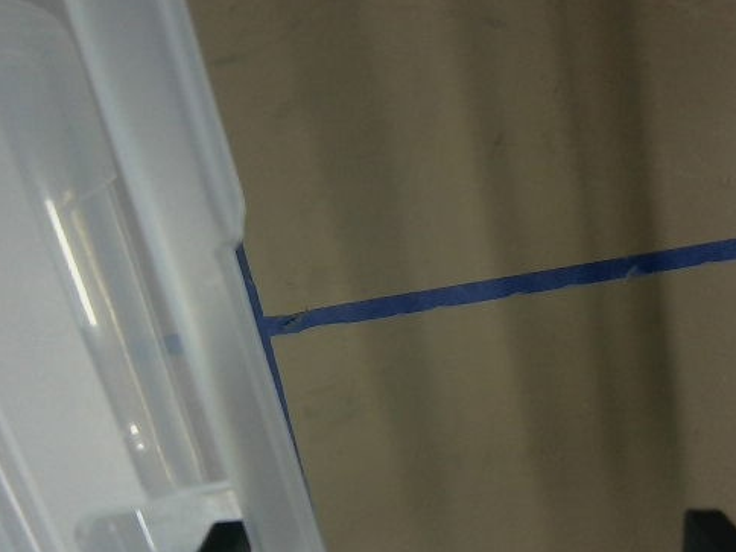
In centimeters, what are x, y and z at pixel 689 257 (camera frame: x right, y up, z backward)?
(14.4, 0.8, -30.9)

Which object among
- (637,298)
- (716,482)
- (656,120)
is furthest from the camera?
(716,482)

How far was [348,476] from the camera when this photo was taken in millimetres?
358

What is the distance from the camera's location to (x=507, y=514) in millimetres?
360

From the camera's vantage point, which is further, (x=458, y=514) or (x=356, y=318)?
(x=458, y=514)

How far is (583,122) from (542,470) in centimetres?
17.2

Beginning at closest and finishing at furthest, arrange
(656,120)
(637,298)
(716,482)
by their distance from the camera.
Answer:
1. (656,120)
2. (637,298)
3. (716,482)

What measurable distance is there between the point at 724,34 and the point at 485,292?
146 mm

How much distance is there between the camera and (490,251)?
315 millimetres

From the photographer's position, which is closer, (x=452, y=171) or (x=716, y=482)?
(x=452, y=171)

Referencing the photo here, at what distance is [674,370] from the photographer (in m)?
0.33

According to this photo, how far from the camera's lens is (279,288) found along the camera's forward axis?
327 millimetres

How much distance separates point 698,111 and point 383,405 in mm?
194

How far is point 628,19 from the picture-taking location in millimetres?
279

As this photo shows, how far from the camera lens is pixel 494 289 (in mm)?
320

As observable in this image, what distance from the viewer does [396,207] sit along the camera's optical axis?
31.1cm

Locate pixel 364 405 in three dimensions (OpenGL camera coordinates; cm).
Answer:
(-0.2, -6.3, -34.4)

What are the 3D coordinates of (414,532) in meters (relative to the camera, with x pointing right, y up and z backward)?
(0.024, -0.133, -0.367)

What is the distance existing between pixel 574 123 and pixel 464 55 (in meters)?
0.05

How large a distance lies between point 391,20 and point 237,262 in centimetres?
12.5

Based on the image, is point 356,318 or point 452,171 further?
point 356,318

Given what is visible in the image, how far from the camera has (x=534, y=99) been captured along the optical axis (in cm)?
29.2

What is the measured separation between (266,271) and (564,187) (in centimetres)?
13.8
